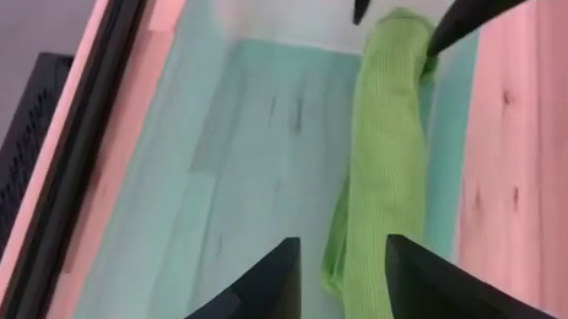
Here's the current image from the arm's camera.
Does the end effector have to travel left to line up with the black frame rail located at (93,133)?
yes
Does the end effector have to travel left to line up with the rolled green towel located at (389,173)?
no
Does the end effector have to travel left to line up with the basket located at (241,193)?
yes
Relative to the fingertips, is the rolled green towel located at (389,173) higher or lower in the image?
The rolled green towel located at (389,173) is higher in the image.
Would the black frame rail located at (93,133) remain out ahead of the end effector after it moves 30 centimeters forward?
no
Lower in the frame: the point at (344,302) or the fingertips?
In the frame, the point at (344,302) appears lower than the fingertips.
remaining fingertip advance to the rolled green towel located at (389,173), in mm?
About 128 millimeters, forward only.
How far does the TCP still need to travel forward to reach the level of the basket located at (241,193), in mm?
169 millimeters or so.
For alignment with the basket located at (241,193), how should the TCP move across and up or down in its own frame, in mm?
It's 56 millimeters to the left and 48 millimeters down.
